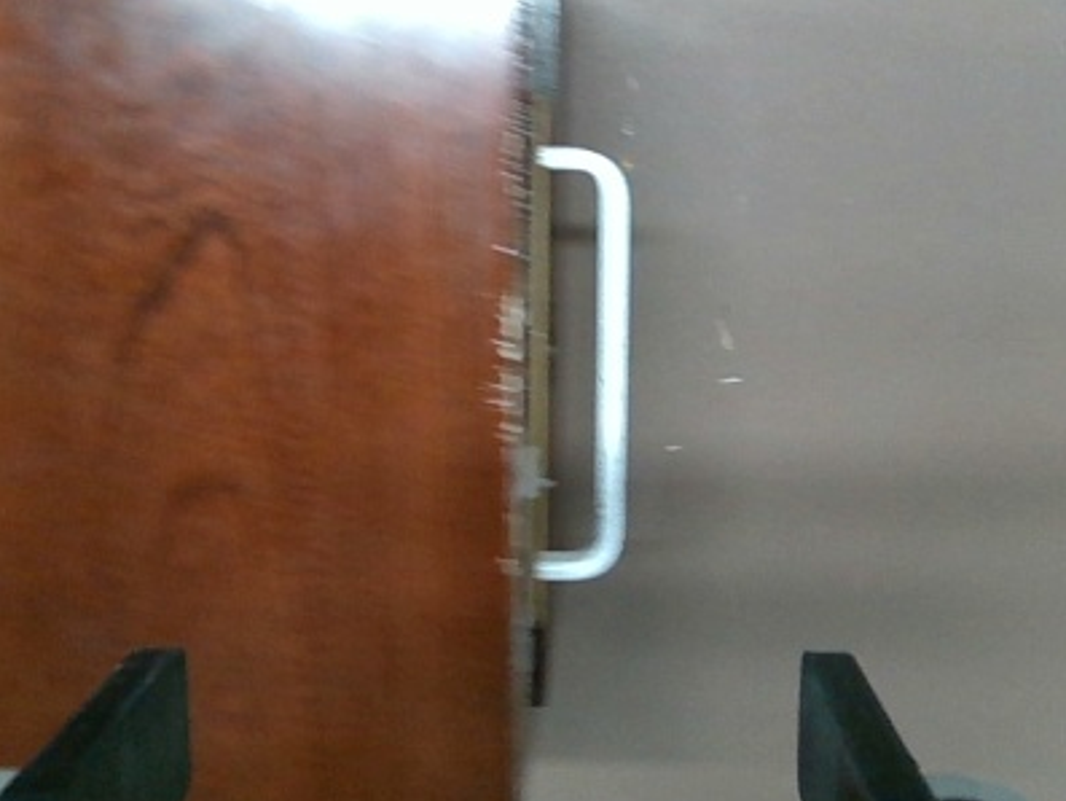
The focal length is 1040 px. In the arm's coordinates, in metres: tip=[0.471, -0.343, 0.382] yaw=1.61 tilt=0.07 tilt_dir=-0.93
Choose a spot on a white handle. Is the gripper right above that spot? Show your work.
White handle: at (562, 565)
Where the gripper would land: (583, 307)
Error right in the picture ≈ -0.004 m
Error up in the picture ≈ -0.081 m
Picture right, in the arm's axes = (cos(yaw), sin(yaw)) = (cos(1.61), sin(1.61)) = (-0.039, 0.999)
Picture up, in the arm's axes = (-sin(yaw), cos(yaw)) = (-0.999, -0.039)
Move = error right × picture right + error up × picture up = -0.004 × (-0.039, 0.999) + (-0.081) × (-0.999, -0.039) = (0.081, -0.001) m
New position = tip + move = (0.471, -0.343) + (0.081, -0.001) = (0.552, -0.344) m
Distance to move = √(0.081² + (-0.001)²) = 0.081 m
Lined up (within 0.02 m)? 0.081 ≥ 0.02, so no
